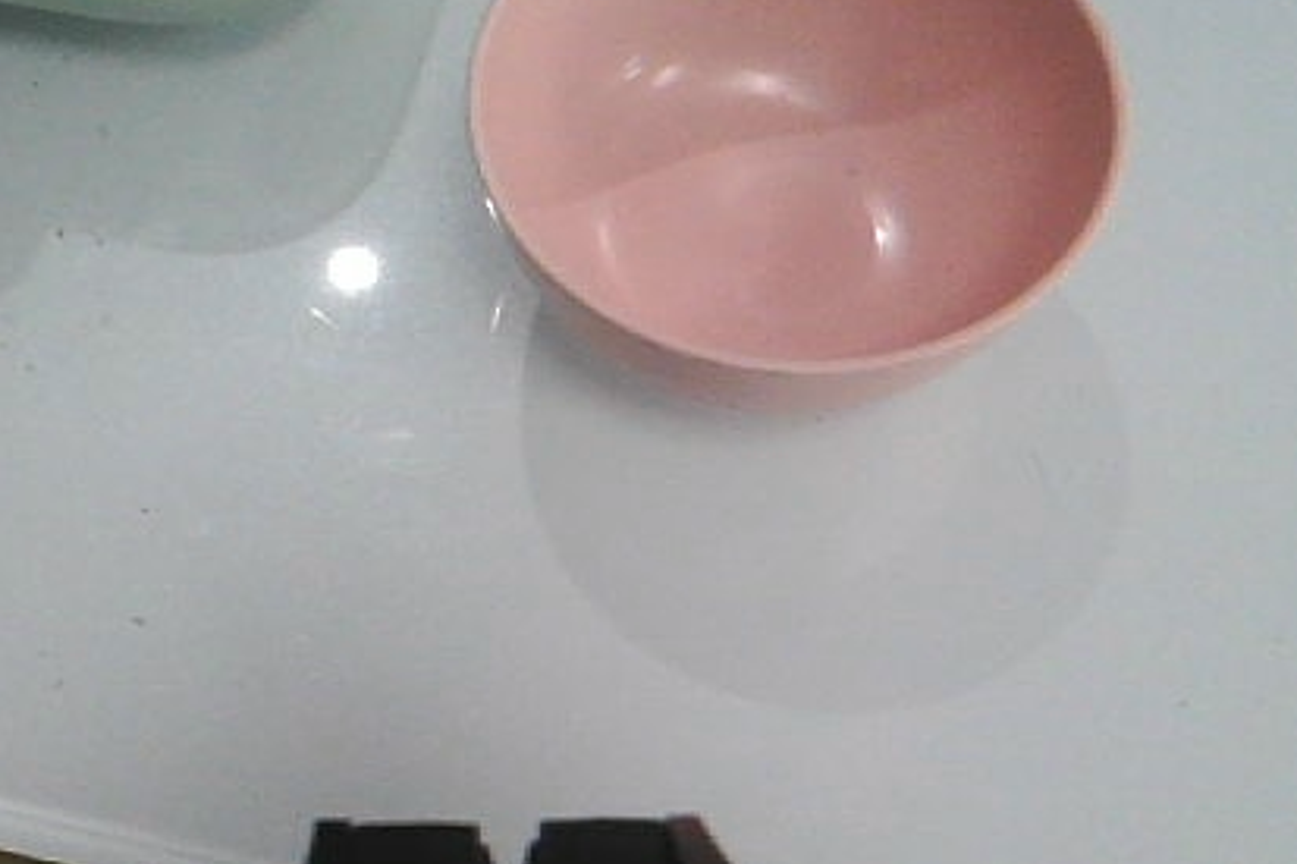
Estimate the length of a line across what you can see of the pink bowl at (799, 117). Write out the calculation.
Physical span ≈ 13.5 cm
Edges: (472, 79), (1118, 147)
Span in the image = sqrt((1118 - 472)^2 + (147 - 79)^2) = 650 px
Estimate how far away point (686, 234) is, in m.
0.364
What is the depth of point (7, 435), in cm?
35.9
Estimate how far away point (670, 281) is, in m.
0.359
